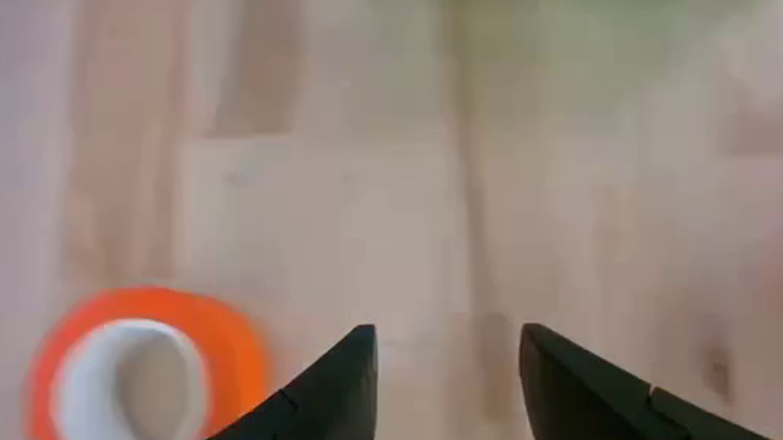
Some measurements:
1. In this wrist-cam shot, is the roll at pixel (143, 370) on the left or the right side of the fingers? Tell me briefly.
From what I can see, left.
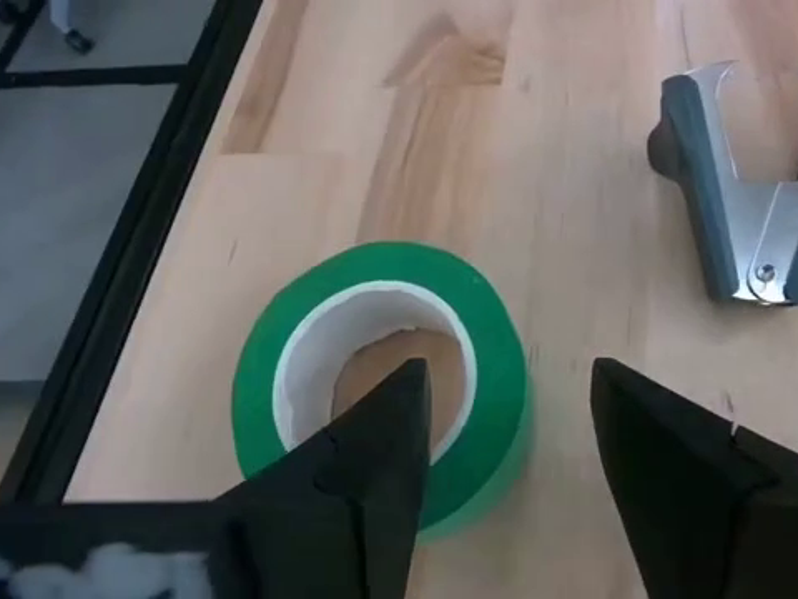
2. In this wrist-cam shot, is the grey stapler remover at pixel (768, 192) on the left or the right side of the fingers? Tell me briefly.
From what I can see, right.
